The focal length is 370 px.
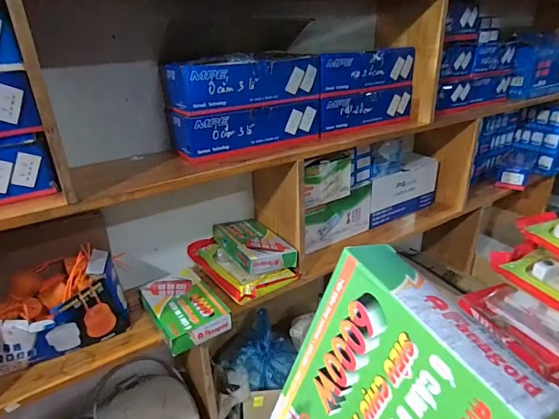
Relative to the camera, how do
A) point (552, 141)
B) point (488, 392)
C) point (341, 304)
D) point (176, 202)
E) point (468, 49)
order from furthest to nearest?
point (552, 141), point (468, 49), point (176, 202), point (341, 304), point (488, 392)

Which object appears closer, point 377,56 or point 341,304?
point 341,304

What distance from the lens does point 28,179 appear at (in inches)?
21.38

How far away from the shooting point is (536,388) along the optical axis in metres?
0.153

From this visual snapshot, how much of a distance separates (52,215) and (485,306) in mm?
884

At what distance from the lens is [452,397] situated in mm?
160

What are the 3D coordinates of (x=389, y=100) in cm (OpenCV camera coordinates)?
(26.9, -26.7, 89.7)

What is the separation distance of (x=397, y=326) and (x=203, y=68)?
56.5 cm

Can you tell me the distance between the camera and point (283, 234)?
33.61 inches

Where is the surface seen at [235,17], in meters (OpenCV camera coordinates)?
(-0.087, -0.379, 0.722)

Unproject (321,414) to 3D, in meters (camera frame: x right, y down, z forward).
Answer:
(0.027, 0.131, 0.233)

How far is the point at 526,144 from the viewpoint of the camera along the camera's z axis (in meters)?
1.388

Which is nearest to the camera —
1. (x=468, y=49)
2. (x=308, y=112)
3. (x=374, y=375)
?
(x=374, y=375)

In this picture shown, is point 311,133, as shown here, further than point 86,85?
Yes

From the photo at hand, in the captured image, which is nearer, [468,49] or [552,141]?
[468,49]

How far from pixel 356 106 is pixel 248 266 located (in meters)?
0.437

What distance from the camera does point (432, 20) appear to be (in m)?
0.844

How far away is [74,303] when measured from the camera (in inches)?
24.54

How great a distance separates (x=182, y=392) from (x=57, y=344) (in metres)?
0.357

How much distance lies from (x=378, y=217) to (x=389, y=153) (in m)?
0.189

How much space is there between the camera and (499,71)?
1.104m

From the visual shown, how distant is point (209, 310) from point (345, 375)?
515 millimetres

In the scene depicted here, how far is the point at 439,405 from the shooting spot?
165mm
